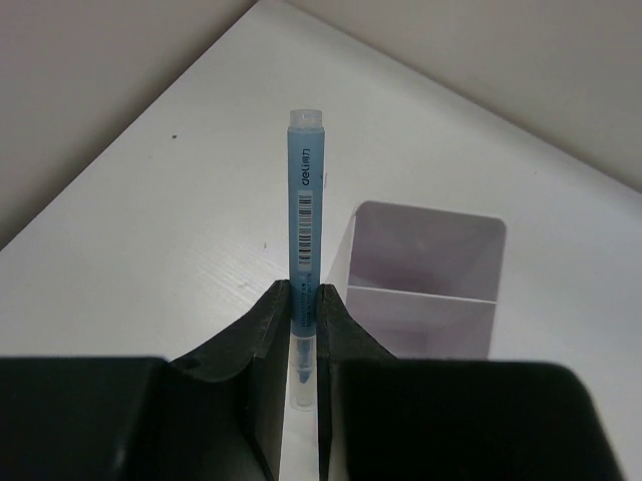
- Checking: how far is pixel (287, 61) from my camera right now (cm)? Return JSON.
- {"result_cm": 43.4}
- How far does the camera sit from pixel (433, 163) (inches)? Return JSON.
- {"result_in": 16.0}
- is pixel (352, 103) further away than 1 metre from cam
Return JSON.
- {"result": false}
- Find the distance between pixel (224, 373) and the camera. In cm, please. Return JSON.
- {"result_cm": 6.6}
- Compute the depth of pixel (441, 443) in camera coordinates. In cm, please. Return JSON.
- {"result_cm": 3.0}
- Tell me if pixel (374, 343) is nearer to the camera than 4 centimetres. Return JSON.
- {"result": false}
